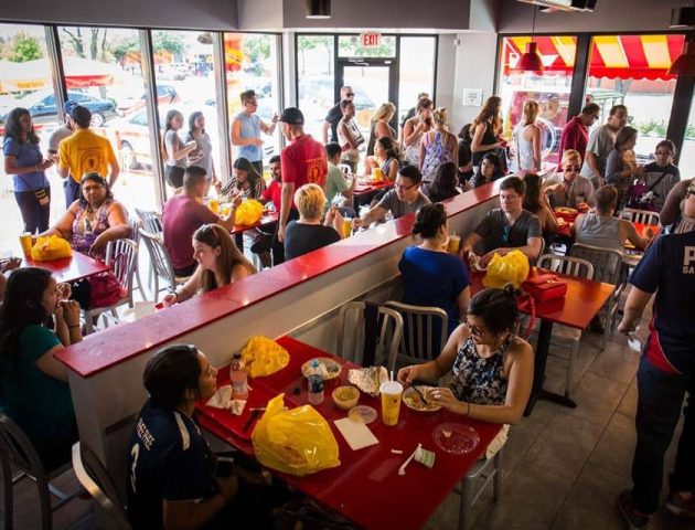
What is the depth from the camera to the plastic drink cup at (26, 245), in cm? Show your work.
Edge pixels: (24, 232), (30, 260)
Real size across the view ≈ 21.0 cm
Size in pixels = √((30 - 24)² + (260 - 232)²) = 29 px
Focal length ≈ 560 px
Depth = focal length × real size / size in pixels = 560 × 21.0 / 29 = 405.5 cm
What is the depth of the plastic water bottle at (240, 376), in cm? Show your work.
Edge pixels: (236, 353), (241, 399)
Real size across the view ≈ 21.5 cm
Size in pixels = √((241 - 236)² + (399 - 353)²) = 46 px
Depth = focal length × real size / size in pixels = 560 × 21.5 / 46 = 261.7 cm
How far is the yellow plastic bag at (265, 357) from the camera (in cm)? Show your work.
Edge pixels: (241, 356), (290, 356)
Real size across the view ≈ 24.3 cm
Size in pixels = 290 - 241 = 49 px
Depth = focal length × real size / size in pixels = 560 × 24.3 / 49 = 277.7 cm
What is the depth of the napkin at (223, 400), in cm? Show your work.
Edge pixels: (207, 401), (242, 412)
Real size across the view ≈ 16.5 cm
Size in pixels = √((242 - 207)² + (412 - 401)²) = 37 px
Depth = focal length × real size / size in pixels = 560 × 16.5 / 37 = 249.7 cm
